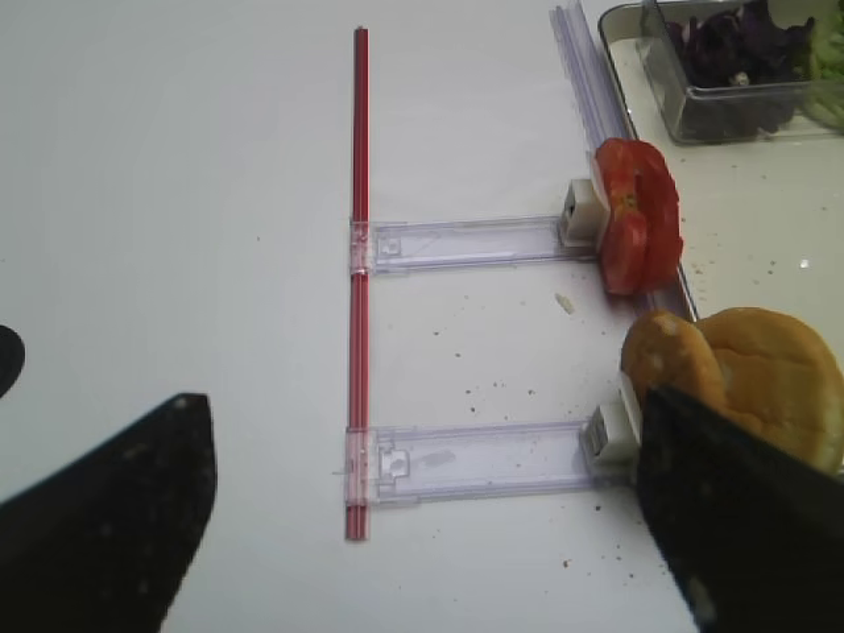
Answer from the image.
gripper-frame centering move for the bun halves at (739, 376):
right by 13.7cm, down by 6.9cm
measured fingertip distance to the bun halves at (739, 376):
21.1cm
